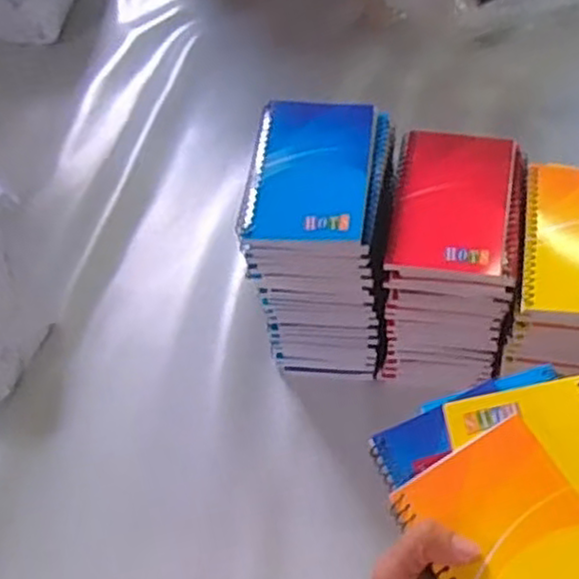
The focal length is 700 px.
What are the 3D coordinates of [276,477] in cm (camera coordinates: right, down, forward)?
(-1.0, 15.7, 56.4)

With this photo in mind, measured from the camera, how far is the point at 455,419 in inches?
14.41

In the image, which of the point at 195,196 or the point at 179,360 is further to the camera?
the point at 195,196

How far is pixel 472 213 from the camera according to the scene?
0.500m

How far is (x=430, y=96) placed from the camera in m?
0.771

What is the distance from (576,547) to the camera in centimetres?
30.0

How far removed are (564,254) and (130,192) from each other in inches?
17.93

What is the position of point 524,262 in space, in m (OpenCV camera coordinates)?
(0.163, -0.018, 0.476)

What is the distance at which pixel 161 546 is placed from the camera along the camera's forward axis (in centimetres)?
54.5

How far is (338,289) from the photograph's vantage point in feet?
1.683

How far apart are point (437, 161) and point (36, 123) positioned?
50.9 centimetres

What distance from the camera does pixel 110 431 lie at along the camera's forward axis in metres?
0.595

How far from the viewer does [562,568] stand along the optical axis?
0.975 feet

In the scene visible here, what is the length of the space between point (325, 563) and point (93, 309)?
32.1 centimetres

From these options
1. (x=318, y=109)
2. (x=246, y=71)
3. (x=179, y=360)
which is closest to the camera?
(x=318, y=109)

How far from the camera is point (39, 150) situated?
0.831 metres

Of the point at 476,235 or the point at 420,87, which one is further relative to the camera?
the point at 420,87

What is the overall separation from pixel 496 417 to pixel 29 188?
0.596m

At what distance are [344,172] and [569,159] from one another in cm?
33.2

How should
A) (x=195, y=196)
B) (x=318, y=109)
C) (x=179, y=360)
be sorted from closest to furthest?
(x=318, y=109) → (x=179, y=360) → (x=195, y=196)

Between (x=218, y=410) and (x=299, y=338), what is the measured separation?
98mm

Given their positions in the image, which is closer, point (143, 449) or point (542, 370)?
point (542, 370)

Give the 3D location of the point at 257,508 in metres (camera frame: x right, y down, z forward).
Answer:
(-0.026, 0.178, 0.551)
